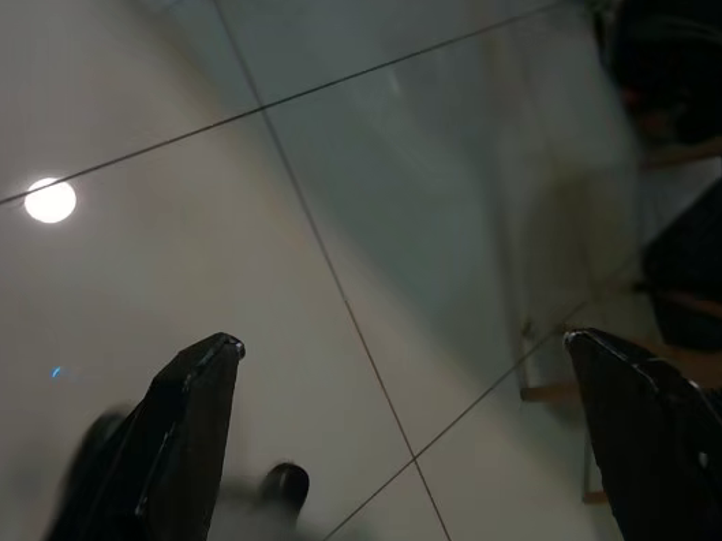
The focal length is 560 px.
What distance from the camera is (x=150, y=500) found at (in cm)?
6.8

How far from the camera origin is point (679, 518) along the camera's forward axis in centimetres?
7.6

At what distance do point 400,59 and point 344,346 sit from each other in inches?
20.48

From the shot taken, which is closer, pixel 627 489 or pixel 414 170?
pixel 627 489

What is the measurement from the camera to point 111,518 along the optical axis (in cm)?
6.5

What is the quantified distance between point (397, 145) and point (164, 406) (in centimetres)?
91.2

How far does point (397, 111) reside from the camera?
968mm

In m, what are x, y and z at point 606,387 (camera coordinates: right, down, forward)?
(0.043, 0.021, 0.099)

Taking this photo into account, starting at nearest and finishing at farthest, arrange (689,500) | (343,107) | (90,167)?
(689,500)
(90,167)
(343,107)

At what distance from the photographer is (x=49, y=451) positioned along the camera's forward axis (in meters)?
0.577

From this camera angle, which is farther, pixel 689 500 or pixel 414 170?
pixel 414 170

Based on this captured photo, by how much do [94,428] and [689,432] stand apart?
0.645m

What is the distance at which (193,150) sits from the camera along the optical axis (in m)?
0.717

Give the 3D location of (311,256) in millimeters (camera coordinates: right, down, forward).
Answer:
(-72, -21, 811)

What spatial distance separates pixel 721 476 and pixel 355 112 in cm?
88.4

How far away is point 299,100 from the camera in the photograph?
84.1cm

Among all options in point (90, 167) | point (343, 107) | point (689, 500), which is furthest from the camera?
point (343, 107)

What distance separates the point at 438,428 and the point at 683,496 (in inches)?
34.82

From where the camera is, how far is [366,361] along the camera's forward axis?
0.849 metres

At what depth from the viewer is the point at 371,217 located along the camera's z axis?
897 mm

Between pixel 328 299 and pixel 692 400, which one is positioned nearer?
pixel 692 400

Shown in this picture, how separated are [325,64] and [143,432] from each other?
2.888 feet

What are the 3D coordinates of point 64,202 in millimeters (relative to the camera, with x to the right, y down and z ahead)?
(-331, -75, 612)
